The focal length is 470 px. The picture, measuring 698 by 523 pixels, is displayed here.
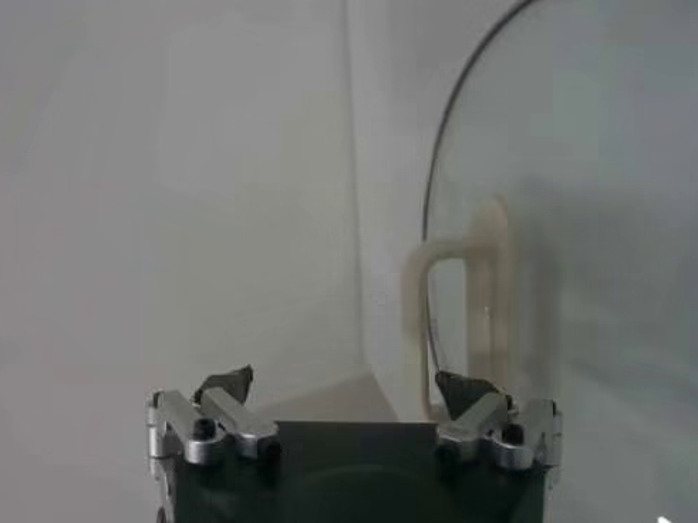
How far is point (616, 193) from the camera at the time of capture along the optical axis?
0.572ft

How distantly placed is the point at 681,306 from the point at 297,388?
0.515 meters

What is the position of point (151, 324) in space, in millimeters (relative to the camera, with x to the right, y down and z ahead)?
(-239, 76, 553)

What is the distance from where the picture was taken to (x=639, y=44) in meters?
0.156

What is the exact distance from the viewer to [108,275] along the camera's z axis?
0.527m

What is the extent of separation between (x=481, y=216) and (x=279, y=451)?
16.7 centimetres

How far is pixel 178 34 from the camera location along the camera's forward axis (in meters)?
0.479

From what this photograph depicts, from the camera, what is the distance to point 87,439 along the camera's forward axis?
1.887 ft

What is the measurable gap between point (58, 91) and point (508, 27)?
1.486 ft

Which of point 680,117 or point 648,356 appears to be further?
point 648,356

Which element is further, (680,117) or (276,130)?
(276,130)

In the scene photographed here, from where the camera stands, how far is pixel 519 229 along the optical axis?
232mm

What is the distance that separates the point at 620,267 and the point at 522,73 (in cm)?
9.8

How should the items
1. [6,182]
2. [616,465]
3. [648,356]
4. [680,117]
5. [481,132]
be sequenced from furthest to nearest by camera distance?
[6,182] > [481,132] > [616,465] > [648,356] > [680,117]

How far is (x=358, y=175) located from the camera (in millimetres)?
541

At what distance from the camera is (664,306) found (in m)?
0.163

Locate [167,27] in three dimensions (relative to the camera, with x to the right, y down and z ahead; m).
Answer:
(-0.189, -0.242, 0.475)

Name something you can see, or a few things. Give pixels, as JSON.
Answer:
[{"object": "glass disc", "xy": [611, 213]}, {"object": "handle", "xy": [415, 316]}]
